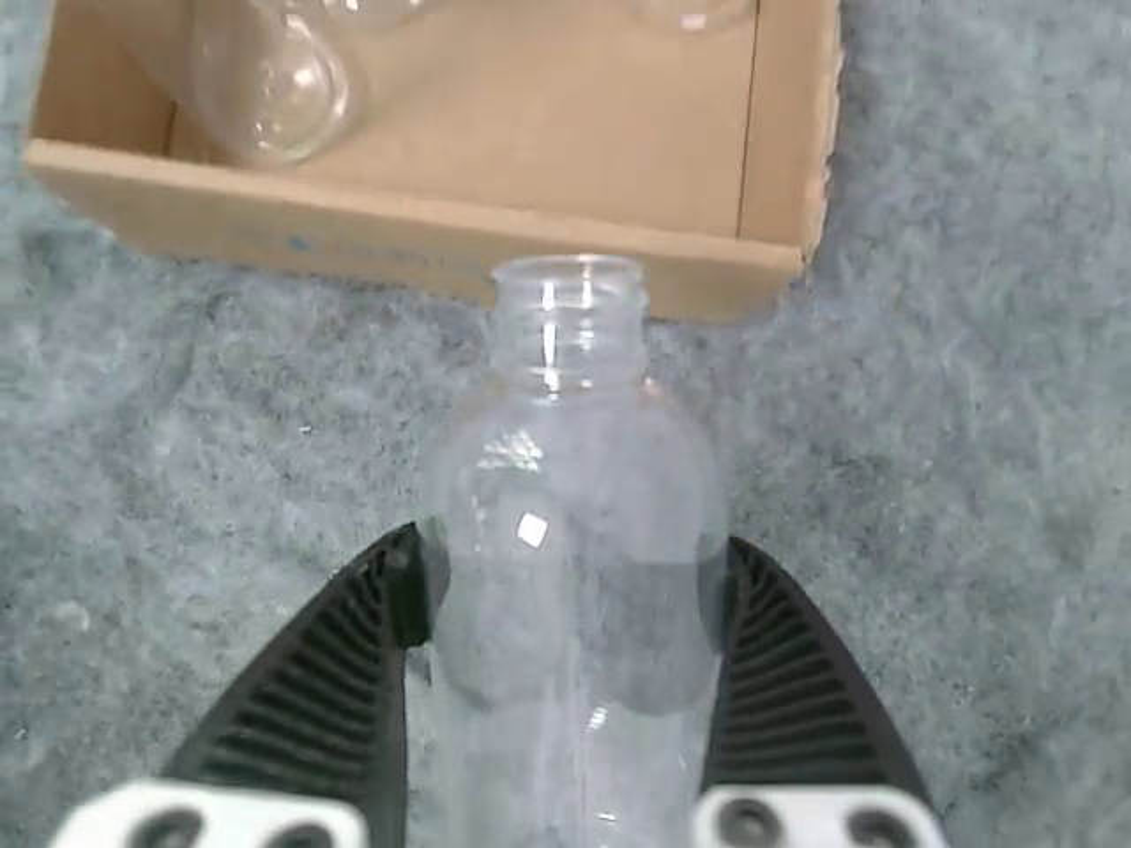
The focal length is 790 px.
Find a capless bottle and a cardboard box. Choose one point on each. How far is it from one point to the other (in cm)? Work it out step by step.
Capless bottle: at (569, 460), depth ≈ 11.5 cm
Cardboard box: at (423, 227), depth ≈ 15.9 cm
Difference in the image plane ≈ 5.4 cm
Depth difference = 15.9 − 11.5 = 4.4 cm
Straight-line distance = √(difference in the image plane² + depth difference²) = √(5.4² + 4.4²) = 7.0 cm
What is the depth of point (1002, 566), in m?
0.216
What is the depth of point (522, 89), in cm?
21.8
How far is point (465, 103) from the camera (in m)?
0.216
